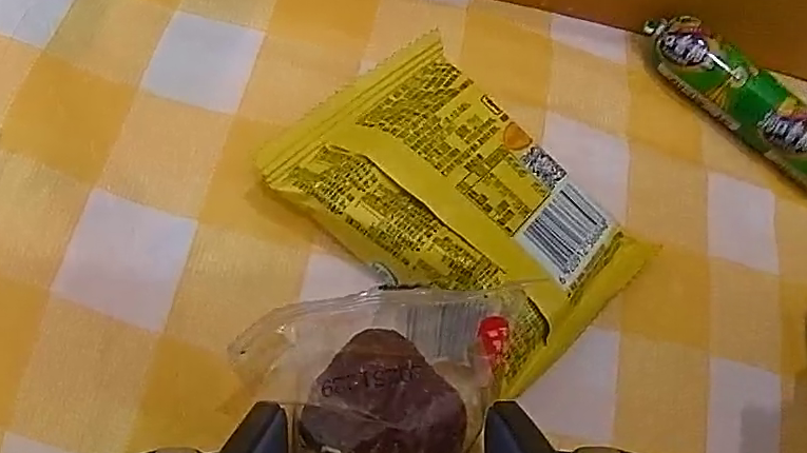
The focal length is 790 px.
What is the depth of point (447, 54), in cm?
22.2
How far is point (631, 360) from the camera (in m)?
0.194
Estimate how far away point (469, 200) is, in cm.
18.5
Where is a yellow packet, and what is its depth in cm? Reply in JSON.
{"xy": [405, 165], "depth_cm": 18.4}
